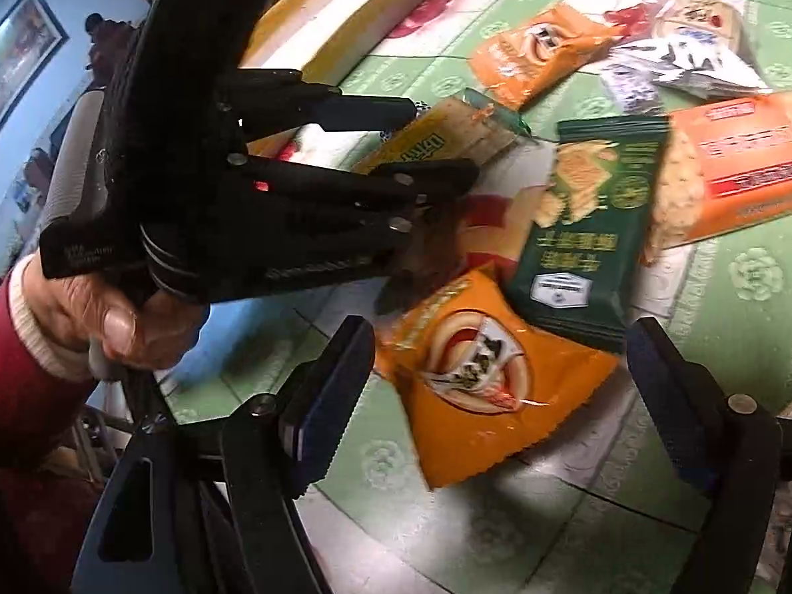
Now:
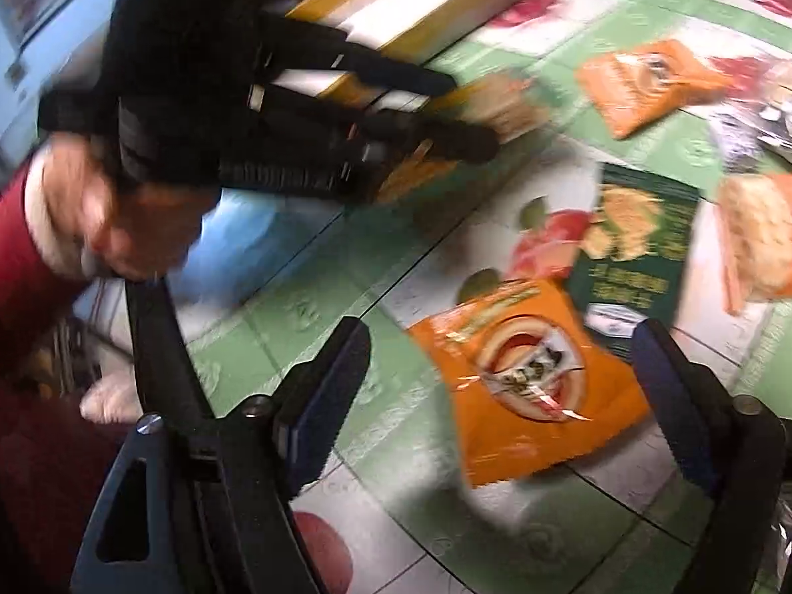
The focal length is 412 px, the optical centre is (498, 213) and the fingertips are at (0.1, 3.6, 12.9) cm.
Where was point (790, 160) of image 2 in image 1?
[693, 93]
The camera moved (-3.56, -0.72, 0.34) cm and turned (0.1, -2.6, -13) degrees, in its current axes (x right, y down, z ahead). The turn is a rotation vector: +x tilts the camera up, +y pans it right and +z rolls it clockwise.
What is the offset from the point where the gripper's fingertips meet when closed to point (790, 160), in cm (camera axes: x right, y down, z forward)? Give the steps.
Match in image 1: (693, 93)
Lens distortion: too large to triangulate
Depth by eye ≈ 16.9 cm
Right of the camera ≈ 14.8 cm
Down from the camera ≈ -2.7 cm
Offset = (right, down, depth) - fingertips = (14.8, -2.7, 16.9) - (0.1, 3.6, 12.9) = (14.7, -6.3, 4.0) cm
Is that point where the fingertips would close? no
